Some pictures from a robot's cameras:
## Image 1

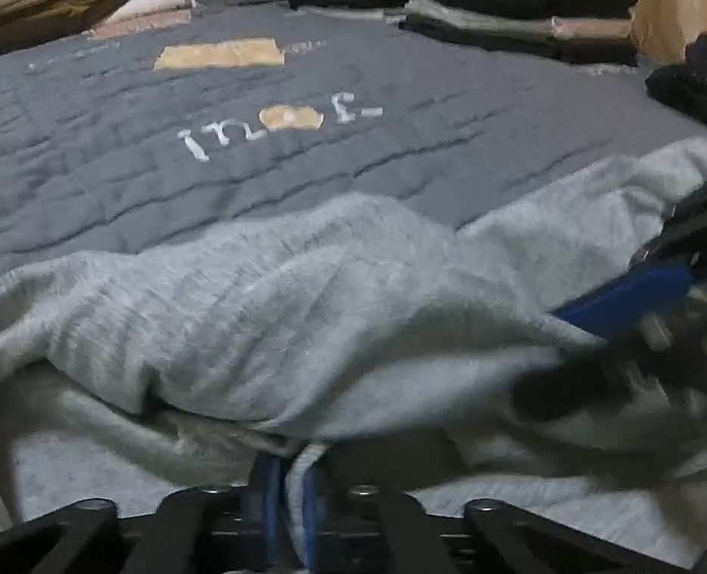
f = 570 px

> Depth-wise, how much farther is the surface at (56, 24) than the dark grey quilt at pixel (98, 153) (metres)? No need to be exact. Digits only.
0.65
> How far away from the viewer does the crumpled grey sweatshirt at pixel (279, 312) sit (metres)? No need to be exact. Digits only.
0.14
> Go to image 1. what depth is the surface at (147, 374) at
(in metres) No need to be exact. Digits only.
0.13
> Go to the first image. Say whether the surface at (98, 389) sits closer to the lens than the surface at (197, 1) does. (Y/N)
Y.
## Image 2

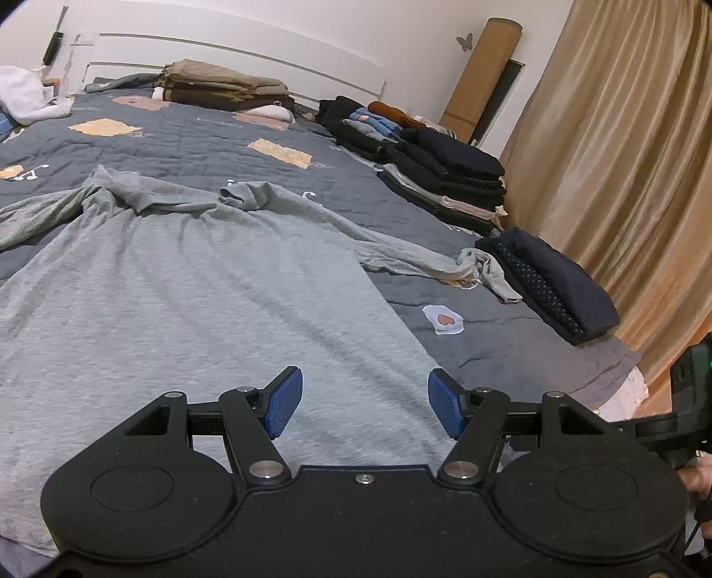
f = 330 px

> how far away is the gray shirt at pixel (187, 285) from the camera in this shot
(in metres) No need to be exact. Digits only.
0.29
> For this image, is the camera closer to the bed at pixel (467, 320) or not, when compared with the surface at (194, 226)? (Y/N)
N.
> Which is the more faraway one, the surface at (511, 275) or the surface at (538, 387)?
surface at (511, 275)
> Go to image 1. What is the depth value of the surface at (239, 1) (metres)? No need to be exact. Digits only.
1.36
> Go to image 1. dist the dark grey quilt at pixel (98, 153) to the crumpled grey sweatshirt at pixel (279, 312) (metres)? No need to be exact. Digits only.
0.38
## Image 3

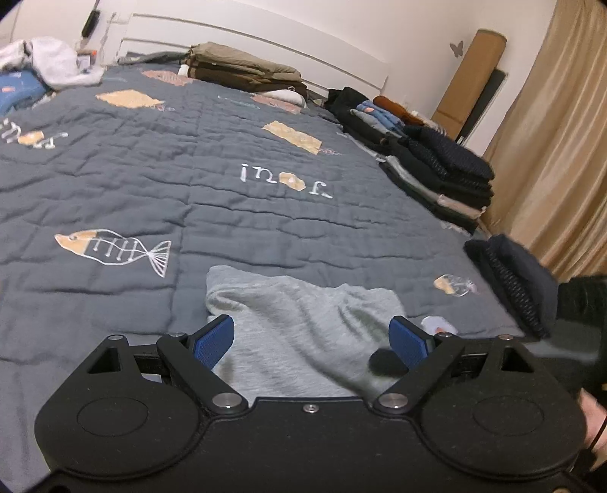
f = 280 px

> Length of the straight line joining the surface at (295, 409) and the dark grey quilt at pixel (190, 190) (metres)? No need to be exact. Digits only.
0.40
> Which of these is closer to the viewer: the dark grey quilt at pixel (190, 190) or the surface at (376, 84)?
dark grey quilt at pixel (190, 190)
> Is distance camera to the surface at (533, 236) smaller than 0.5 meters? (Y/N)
N.
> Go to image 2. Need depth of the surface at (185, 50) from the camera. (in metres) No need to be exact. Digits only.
1.16
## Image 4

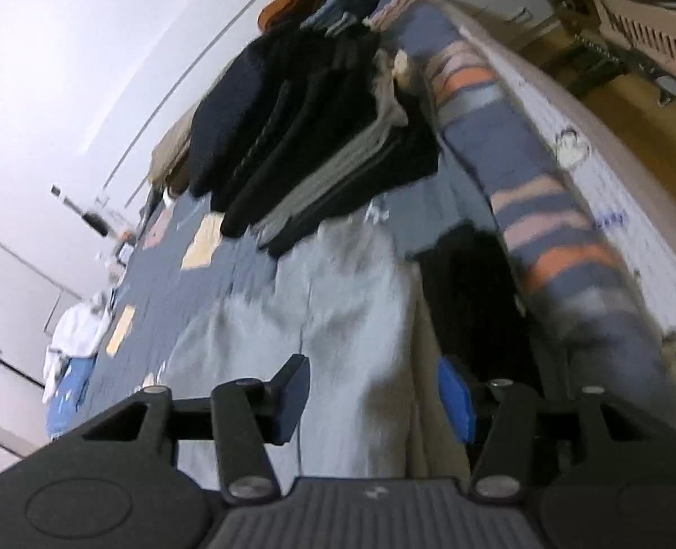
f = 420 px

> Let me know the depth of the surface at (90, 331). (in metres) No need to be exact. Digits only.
1.44
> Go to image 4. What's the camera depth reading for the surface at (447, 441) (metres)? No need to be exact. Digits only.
0.17
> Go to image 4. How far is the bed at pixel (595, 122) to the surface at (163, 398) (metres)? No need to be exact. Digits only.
0.47
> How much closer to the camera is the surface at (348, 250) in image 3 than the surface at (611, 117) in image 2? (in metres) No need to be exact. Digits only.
0.69
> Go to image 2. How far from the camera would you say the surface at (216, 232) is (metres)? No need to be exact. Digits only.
0.39
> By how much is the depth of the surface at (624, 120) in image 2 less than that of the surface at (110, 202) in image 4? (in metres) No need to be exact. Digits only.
0.95
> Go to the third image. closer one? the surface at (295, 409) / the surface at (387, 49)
surface at (295, 409)
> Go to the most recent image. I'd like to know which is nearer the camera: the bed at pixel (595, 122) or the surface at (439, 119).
bed at pixel (595, 122)
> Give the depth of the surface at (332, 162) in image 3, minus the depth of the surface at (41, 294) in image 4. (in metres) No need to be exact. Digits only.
-1.66
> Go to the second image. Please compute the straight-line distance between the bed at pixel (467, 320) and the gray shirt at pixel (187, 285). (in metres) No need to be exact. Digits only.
0.37
